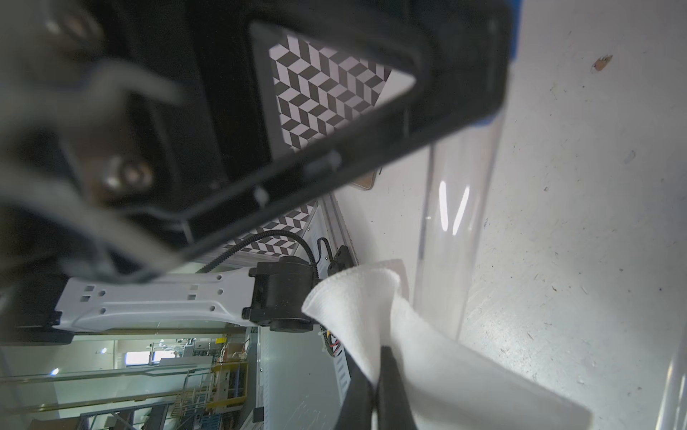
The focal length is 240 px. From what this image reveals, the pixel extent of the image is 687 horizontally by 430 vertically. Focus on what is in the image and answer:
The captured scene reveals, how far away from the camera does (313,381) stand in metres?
0.418

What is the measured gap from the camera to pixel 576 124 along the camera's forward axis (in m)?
0.183

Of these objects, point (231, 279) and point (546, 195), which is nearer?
point (546, 195)

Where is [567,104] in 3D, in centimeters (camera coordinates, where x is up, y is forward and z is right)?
(8.9, 19.1, 16.5)

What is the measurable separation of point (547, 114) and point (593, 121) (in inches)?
1.31

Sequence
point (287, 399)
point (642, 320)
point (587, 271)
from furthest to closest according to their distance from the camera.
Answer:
point (287, 399) → point (587, 271) → point (642, 320)

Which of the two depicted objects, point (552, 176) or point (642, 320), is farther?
point (552, 176)

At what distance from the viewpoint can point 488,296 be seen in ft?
0.681

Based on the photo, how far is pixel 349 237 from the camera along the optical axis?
0.416 m

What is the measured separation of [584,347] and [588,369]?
0.012m

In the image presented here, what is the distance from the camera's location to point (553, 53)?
208 mm

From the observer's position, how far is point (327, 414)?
2.59 inches

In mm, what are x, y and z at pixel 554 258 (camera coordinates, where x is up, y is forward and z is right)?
(-23, 176, 143)

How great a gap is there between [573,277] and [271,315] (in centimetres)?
28.9

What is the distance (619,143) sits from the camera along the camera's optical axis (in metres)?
0.161

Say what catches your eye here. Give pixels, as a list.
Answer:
- white cloth (439,357)

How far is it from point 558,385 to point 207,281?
343mm

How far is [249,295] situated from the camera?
0.951ft
